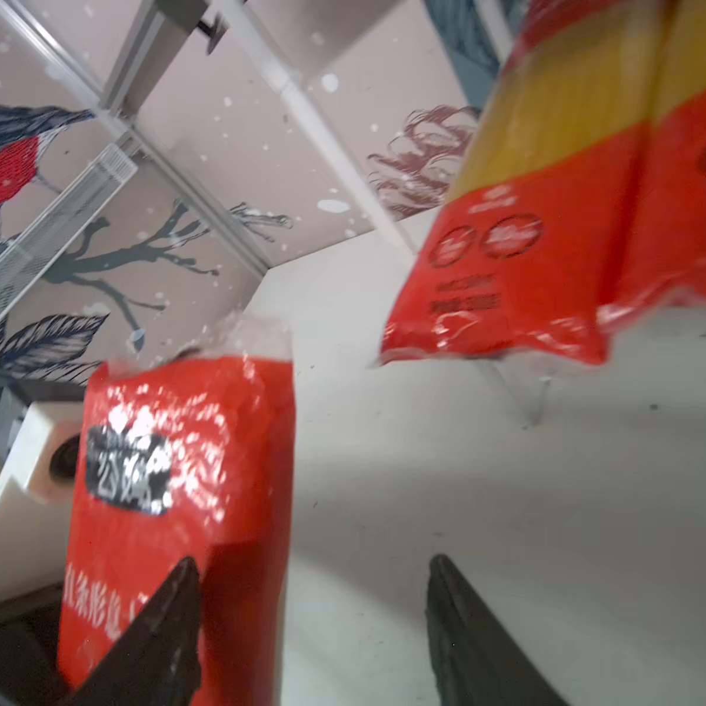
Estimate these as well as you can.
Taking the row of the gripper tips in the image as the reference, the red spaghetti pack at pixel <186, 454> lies above it.
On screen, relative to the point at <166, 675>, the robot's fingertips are higher.
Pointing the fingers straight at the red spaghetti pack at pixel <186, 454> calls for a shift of 32 mm left and 19 mm up.
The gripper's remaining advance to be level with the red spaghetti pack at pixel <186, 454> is 18 mm.
